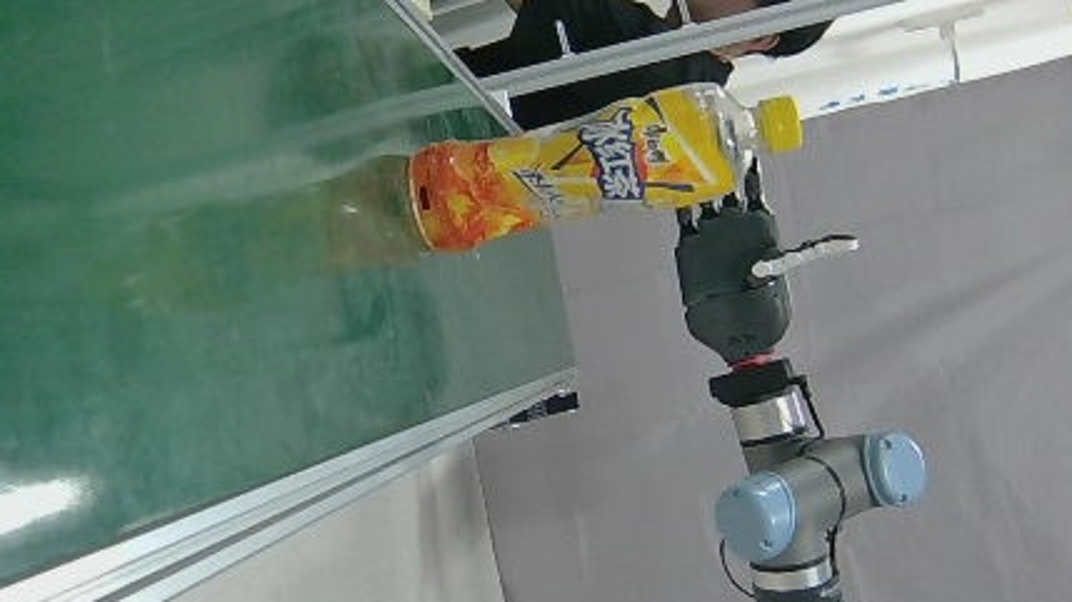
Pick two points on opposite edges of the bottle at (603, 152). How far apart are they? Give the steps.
True size ≈ 5.8 cm
Endpoints: (595, 113), (615, 205)
Size in the image = √((615 - 595)² + (205 - 113)²) = 94 px
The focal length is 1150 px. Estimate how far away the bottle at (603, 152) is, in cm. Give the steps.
Depth = focal length × true size / size in the image = 1150 × 5.8 / 94 = 71.0 cm
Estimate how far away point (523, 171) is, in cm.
67.9
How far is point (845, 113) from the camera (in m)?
1.52
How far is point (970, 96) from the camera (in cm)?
148.9
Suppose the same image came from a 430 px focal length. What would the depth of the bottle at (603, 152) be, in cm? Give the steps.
Depth = focal length × true size / size in the image = 430 × 5.8 / 94 = 26.5 cm
